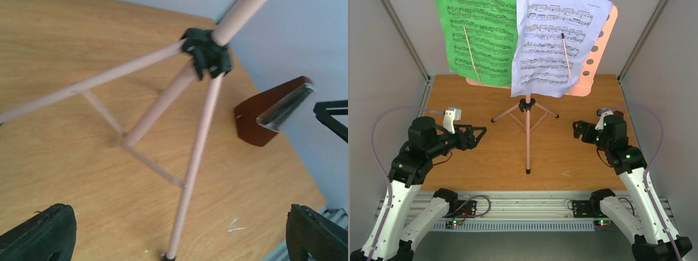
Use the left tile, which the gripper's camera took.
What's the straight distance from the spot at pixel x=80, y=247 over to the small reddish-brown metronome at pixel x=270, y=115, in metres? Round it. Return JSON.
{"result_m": 0.49}
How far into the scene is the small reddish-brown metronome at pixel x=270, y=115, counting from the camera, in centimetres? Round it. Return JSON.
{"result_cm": 64}
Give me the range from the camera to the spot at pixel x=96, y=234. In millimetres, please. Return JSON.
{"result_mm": 391}
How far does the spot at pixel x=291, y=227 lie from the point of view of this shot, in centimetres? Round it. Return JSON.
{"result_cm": 9}
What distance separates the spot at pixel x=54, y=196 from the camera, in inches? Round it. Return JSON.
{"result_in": 15}
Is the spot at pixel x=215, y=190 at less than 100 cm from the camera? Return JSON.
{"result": true}
